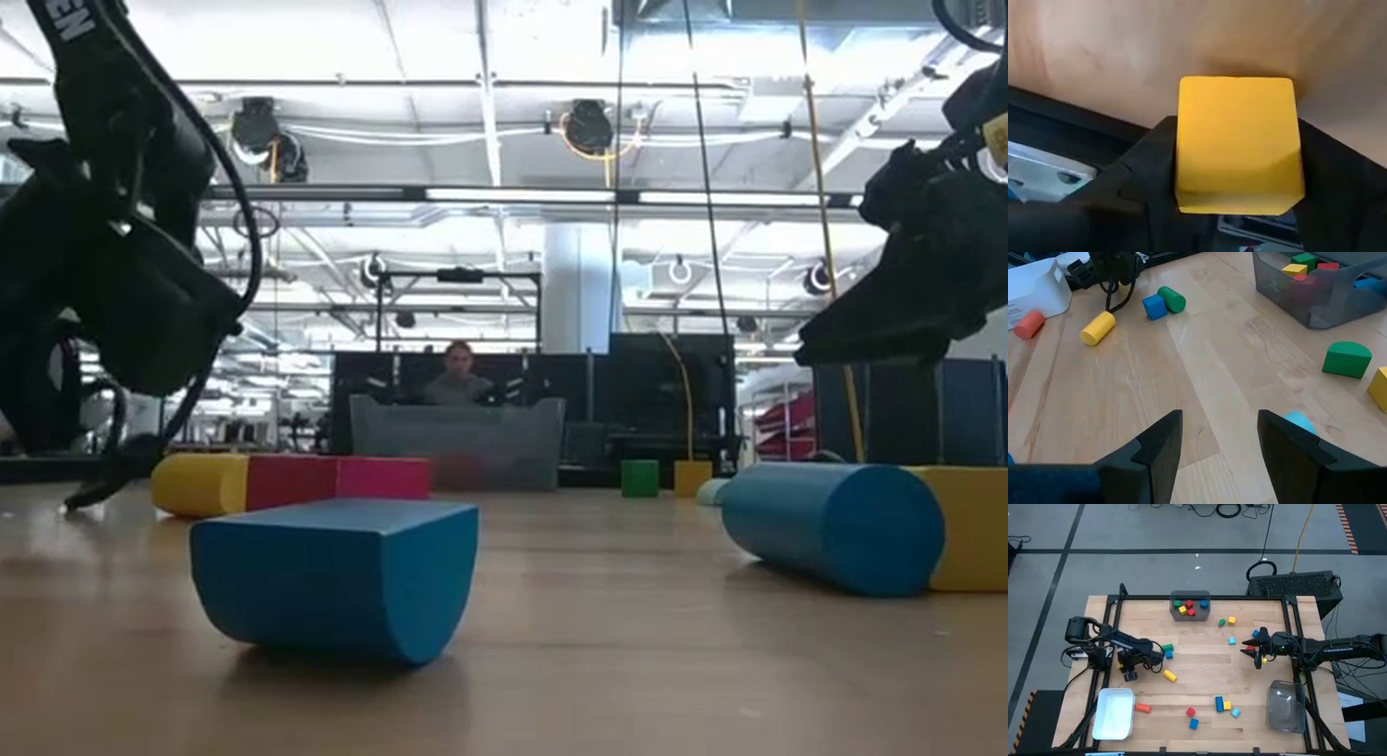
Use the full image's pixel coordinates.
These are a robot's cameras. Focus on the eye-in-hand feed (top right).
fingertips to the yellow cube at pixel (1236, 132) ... 2.8 centimetres
